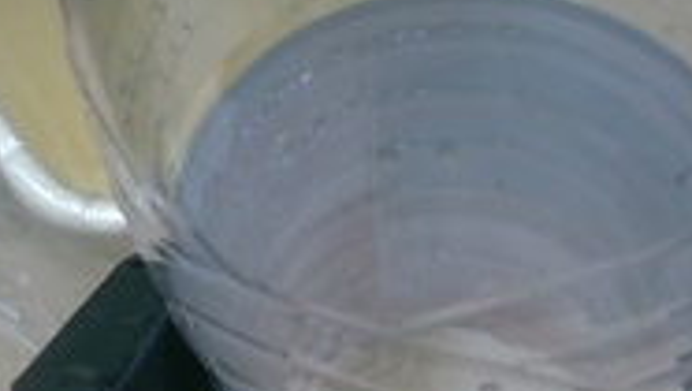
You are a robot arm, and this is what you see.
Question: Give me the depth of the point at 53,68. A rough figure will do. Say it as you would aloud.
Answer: Two hundred ninety-eight millimetres

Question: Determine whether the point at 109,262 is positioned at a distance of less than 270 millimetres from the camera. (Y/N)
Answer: Y

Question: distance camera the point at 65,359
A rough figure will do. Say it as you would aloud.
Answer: Seventy-three millimetres

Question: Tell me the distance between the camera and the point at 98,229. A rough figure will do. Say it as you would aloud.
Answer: One hundred seventy-three millimetres

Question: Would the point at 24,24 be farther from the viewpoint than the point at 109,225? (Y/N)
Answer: Y

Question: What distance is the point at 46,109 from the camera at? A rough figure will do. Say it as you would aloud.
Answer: Two hundred ninety-nine millimetres

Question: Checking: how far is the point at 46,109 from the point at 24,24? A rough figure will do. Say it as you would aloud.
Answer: Thirty-two millimetres

